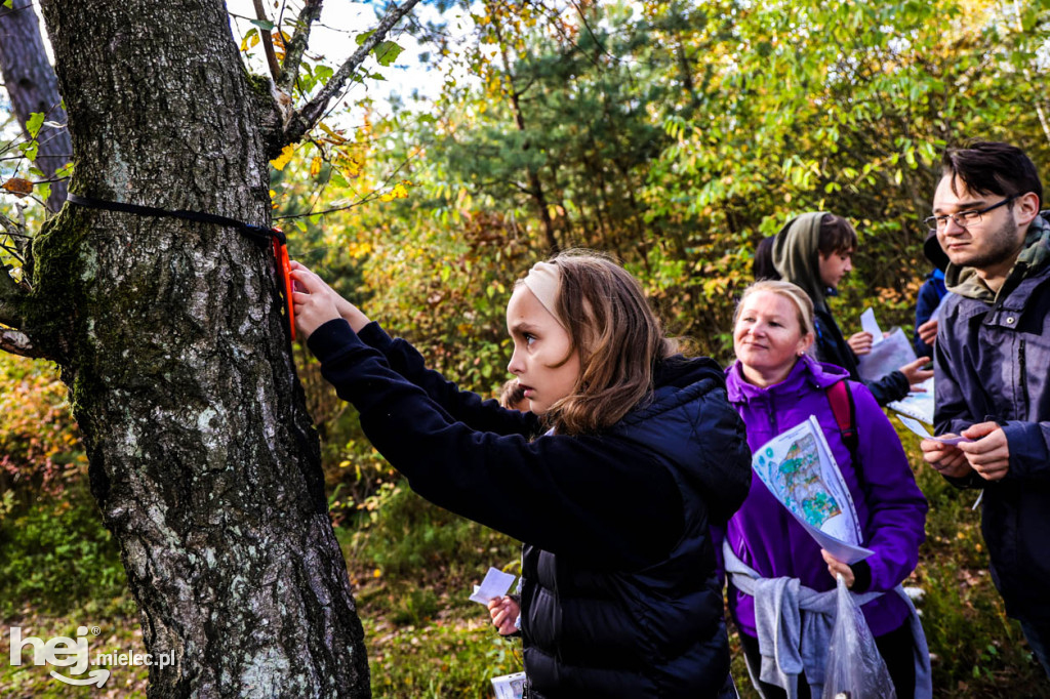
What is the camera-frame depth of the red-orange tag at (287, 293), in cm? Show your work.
Edge pixels: (276, 229), (295, 339)
Real size parallel to the image plane ~ 26.6 cm
Size in pixels = sqrt((295 - 276)**2 + (339 - 229)**2) = 112 px
Focal length ~ 650 px
Depth = focal length * real size / size in pixels = 650 * 26.6 / 112 = 154.4 cm
